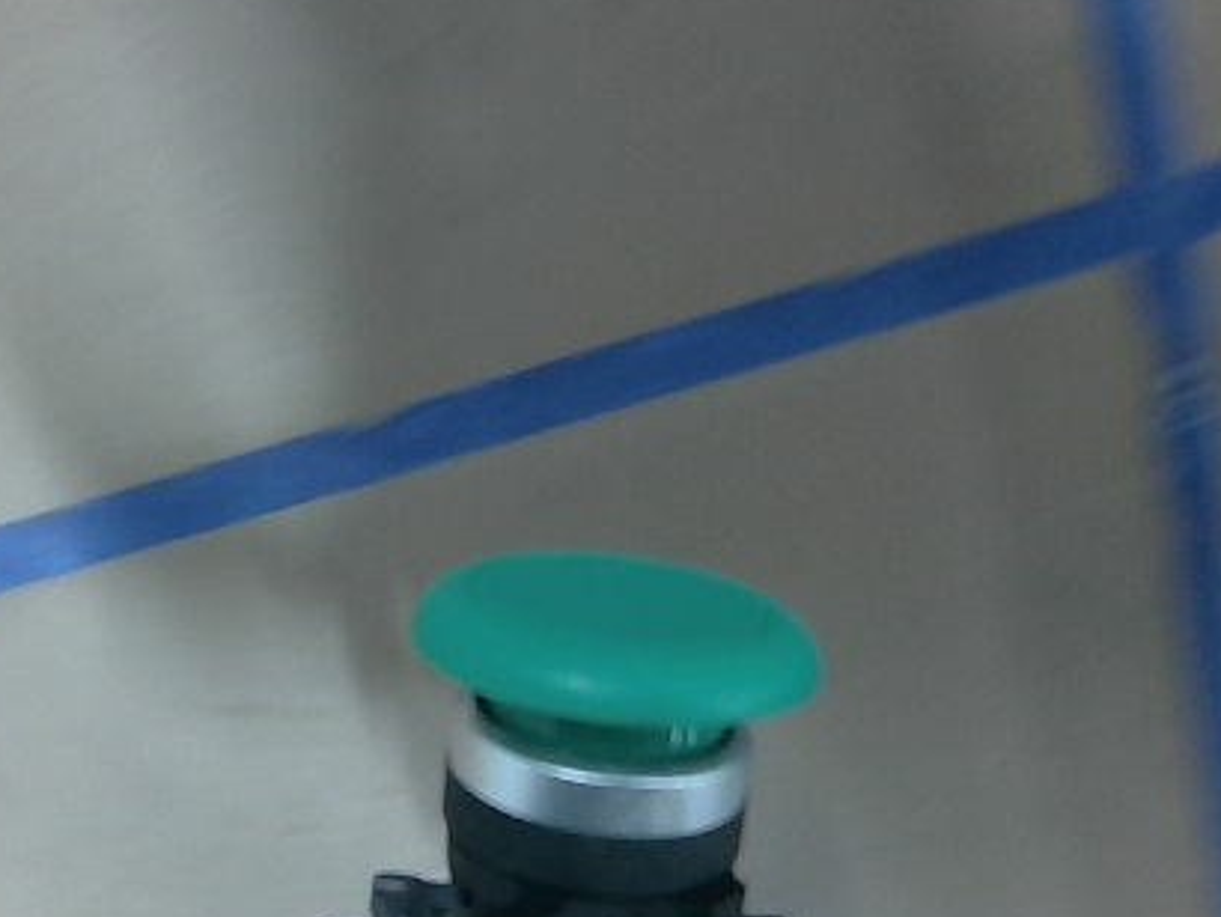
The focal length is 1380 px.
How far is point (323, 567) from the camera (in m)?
0.22
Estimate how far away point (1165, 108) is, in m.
0.20
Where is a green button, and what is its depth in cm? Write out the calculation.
Position in the image: (644, 653)
Edges: (419, 616), (810, 695)
Size in the image = sqrt((810 - 419)^2 + (695 - 616)^2) = 399 px
Physical size ≈ 3.6 cm
Distance = focal length * physical size / size in the image = 1380 * 3.6 / 399 = 12.5 cm
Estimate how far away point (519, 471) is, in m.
0.21
